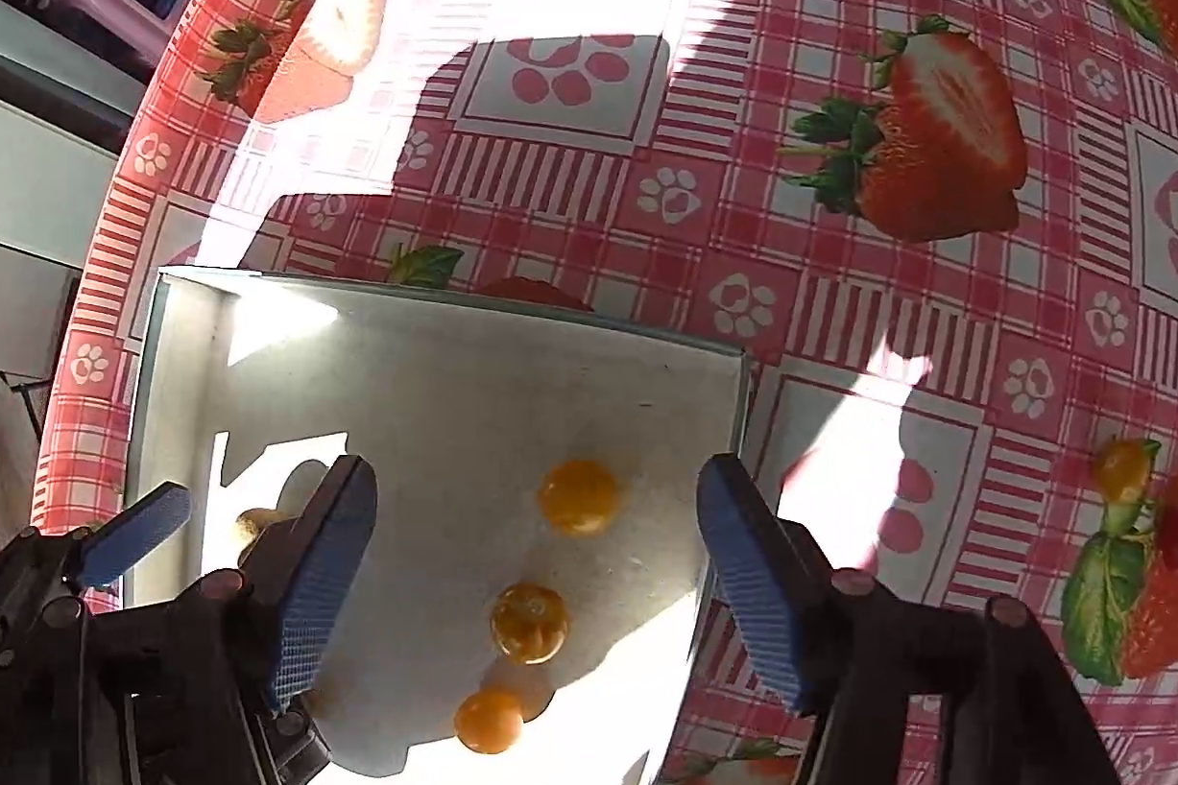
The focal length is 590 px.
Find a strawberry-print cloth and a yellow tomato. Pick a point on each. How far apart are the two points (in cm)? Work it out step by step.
Strawberry-print cloth: pixel (621, 12), depth ≈ 19.4 cm
Yellow tomato: pixel (578, 493), depth ≈ 15.1 cm
Difference in the image plane ≈ 15.9 cm
Depth difference = 19.4 - 15.1 = 4.3 cm
Total distance = sqrt(difference in the image plane^2 + depth difference^2) = sqrt(15.9^2 + 4.3^2) = 16.5 cm
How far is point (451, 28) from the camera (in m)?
0.218
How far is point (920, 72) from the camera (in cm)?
15.4
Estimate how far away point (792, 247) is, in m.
0.162
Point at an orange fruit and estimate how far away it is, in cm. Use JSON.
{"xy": [488, 724], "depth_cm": 14.4}
